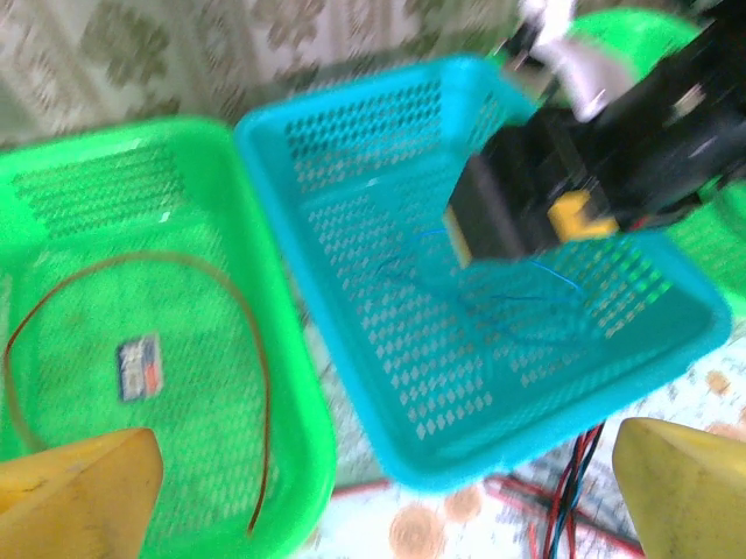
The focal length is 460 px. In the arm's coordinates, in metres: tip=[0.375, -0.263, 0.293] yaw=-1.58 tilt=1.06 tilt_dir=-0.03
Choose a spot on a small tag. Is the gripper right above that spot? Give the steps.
Small tag: pixel (141, 365)
Where the gripper would land: (370, 549)
Offset right in the image ≈ -0.194 m
Offset up in the image ≈ 0.134 m
Image right, in the arm's axes = (cos(yaw), sin(yaw)) = (cos(-1.58), sin(-1.58)) = (-0.009, -1.000)
Image up, in the arm's axes = (-sin(yaw), cos(yaw)) = (1.000, -0.009)
Move = offset right * image right + offset up * image up = -0.194 * (-0.009, -1.000) + 0.134 * (1.000, -0.009) = (0.136, 0.193) m
New position = tip + move = (0.375, -0.263) + (0.136, 0.193) = (0.511, -0.070) m
Distance to move = sqrt(0.136^2 + 0.193^2) = 0.236 m
Lined up (within 0.02 m)? 0.236 >= 0.02, so no
